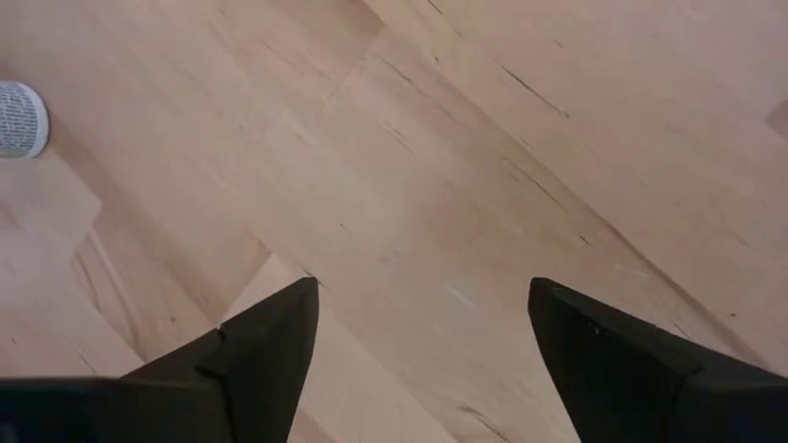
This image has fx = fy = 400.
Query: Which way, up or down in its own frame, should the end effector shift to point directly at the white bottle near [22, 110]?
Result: You'd move up.
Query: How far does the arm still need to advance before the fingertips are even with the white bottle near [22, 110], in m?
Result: It's 0.088m.
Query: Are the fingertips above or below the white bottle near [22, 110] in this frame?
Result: In the frame, the fingertips are below the white bottle near [22, 110].
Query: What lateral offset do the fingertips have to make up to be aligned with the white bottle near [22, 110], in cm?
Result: 17.6cm left, roughly.
